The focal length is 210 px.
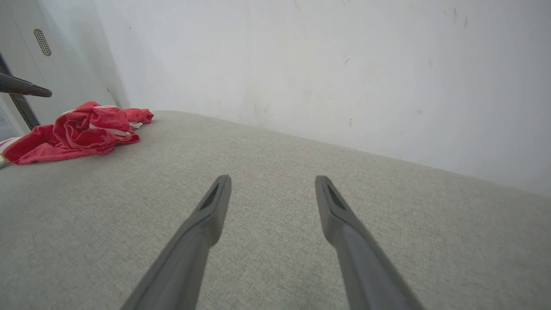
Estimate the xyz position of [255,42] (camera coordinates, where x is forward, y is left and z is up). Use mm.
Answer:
(514, 53, 315)

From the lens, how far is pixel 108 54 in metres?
0.877

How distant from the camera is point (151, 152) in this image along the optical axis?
31.9 centimetres

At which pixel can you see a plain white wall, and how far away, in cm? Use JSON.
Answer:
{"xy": [301, 64], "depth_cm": 48.0}

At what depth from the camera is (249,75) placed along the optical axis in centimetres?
56.6

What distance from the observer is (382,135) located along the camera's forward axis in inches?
18.04

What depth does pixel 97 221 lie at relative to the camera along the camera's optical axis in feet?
0.654

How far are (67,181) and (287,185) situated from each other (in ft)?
0.929

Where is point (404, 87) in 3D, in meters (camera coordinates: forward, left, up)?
(0.396, -0.244, 0.159)

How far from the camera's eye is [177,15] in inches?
23.45

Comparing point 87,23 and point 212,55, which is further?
point 87,23

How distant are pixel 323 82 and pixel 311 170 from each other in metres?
0.290

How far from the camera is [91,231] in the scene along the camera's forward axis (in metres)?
0.189

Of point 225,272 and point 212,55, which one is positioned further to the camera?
point 212,55

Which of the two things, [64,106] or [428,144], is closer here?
[428,144]

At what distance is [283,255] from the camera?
0.162 meters

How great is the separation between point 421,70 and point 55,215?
565mm

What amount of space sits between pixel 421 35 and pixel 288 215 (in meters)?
0.390
